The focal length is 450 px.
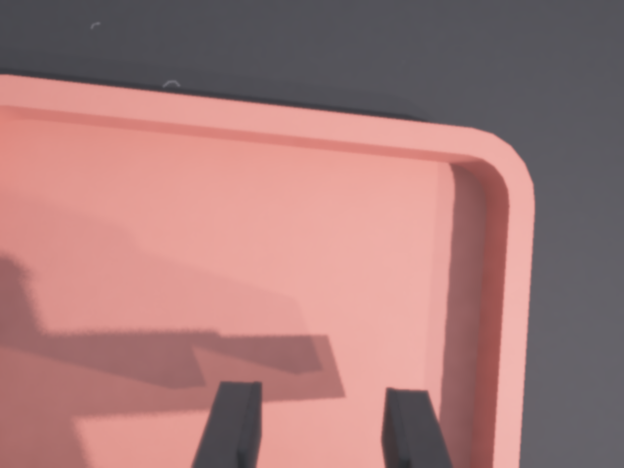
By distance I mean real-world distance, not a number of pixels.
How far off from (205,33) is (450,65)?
0.076 m

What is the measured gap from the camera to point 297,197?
13.1 cm

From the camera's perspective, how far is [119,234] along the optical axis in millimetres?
125

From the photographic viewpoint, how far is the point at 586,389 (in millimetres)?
144

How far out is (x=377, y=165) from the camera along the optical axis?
0.440 feet

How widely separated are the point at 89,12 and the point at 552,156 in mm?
147

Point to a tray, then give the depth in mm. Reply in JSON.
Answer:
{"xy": [252, 278], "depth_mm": 129}

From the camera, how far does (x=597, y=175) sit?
146mm

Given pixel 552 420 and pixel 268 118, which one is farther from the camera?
pixel 552 420

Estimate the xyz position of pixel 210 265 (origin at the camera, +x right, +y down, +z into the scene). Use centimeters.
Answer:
(-2.9, 0.9, 12.8)

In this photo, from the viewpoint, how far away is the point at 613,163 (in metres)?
0.147

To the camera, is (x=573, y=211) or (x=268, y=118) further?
(x=573, y=211)

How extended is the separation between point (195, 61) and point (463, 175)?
0.285 feet

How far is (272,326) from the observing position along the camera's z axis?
129 millimetres

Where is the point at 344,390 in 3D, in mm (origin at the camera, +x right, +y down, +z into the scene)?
(10, 46, 132)

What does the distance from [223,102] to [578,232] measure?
0.385 ft

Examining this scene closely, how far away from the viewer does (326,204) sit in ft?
0.433
